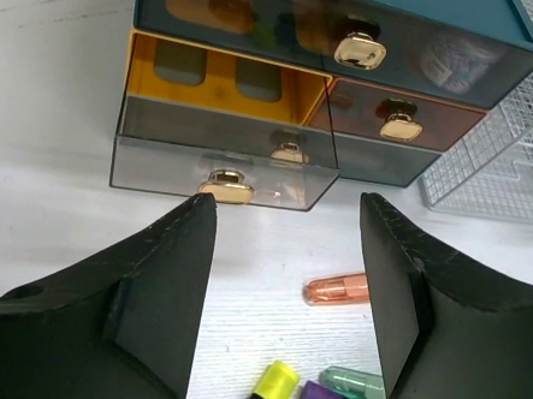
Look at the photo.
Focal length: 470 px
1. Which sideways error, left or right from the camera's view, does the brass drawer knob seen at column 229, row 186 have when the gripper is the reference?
Left
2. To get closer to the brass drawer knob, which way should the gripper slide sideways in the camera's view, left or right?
Left
